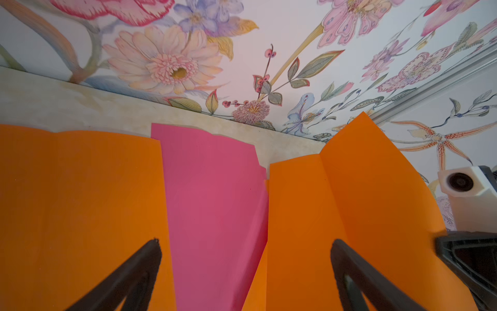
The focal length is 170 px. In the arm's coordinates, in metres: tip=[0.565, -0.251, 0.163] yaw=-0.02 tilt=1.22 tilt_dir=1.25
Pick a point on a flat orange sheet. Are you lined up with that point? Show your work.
Flat orange sheet: at (80, 202)
Spot straight below the gripper: (162, 270)
Gap right in the picture ~ -0.093 m
Gap up in the picture ~ 0.049 m
Picture right, in the arm's axes = (cos(yaw), sin(yaw)) = (cos(-0.02), sin(-0.02)) = (1.000, -0.020)
Picture up, in the arm's axes = (-sin(yaw), cos(yaw)) = (0.020, 1.000)
Move = gap right * picture right + gap up * picture up = -0.093 * (1.000, -0.020) + 0.049 * (0.020, 1.000) = (-0.092, 0.051) m
Goal = tip + move = (0.565, -0.251) + (-0.092, 0.051) = (0.473, -0.200) m
Length of the move = sqrt((-0.092)**2 + 0.051**2) = 0.105 m
Lined up (within 0.02 m)? 0.105 >= 0.02, so no
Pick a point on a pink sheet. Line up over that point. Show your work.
Pink sheet: at (215, 202)
Spot straight below the gripper: (162, 270)
Gap right in the picture ~ 0.055 m
Gap up in the picture ~ 0.085 m
Picture right, in the arm's axes = (cos(yaw), sin(yaw)) = (cos(-0.02), sin(-0.02)) = (1.000, -0.020)
Picture up, in the arm's axes = (-sin(yaw), cos(yaw)) = (0.020, 1.000)
Move = gap right * picture right + gap up * picture up = 0.055 * (1.000, -0.020) + 0.085 * (0.020, 1.000) = (0.057, 0.084) m
Goal = tip + move = (0.565, -0.251) + (0.057, 0.084) = (0.622, -0.167) m
Length of the move = sqrt(0.057**2 + 0.084**2) = 0.102 m
Already lined up (within 0.02 m)? 0.102 >= 0.02, so no
